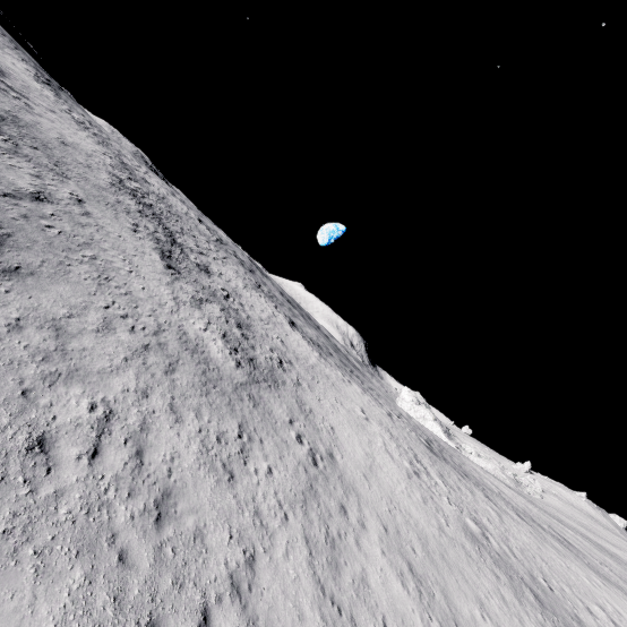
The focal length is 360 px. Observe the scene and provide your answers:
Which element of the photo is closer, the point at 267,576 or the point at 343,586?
the point at 267,576

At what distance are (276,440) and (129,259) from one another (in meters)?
11.9

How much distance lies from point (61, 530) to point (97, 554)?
2.56 feet

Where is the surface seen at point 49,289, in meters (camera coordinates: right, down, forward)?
(-8.61, -0.80, 11.29)

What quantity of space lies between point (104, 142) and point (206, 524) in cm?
5992

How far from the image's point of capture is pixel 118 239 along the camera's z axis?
19.4m

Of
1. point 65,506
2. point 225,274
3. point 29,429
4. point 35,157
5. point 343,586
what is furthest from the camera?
point 225,274

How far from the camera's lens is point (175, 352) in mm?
14206

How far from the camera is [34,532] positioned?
239 inches

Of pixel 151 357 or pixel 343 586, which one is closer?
pixel 343 586

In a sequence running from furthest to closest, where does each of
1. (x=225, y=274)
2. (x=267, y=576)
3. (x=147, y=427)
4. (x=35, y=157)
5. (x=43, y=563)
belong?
(x=225, y=274), (x=35, y=157), (x=147, y=427), (x=267, y=576), (x=43, y=563)

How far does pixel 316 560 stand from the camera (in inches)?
418

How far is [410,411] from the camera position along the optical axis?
233 ft

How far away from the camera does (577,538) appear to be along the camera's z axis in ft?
136

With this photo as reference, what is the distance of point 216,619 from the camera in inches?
286

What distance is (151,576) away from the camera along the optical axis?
6.97 m

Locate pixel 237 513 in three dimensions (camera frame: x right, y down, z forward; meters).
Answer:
(-2.08, 5.34, 9.84)

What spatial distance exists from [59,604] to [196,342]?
11.3 metres

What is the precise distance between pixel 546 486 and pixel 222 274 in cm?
8447

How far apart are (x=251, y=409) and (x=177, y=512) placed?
6684 millimetres

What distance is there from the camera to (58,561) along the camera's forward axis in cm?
602

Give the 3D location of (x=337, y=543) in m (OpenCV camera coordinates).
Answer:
(0.73, 7.31, 11.92)

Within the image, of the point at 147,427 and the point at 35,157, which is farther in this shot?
the point at 35,157
